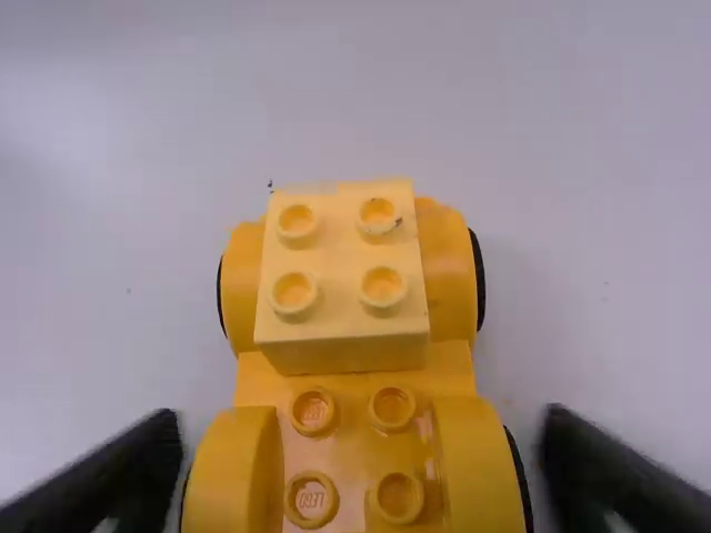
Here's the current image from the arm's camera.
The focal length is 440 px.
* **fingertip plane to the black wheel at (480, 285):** 0.016 metres
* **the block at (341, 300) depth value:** 0.079 metres
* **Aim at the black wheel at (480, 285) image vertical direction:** Up
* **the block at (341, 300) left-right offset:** 0.003 metres left
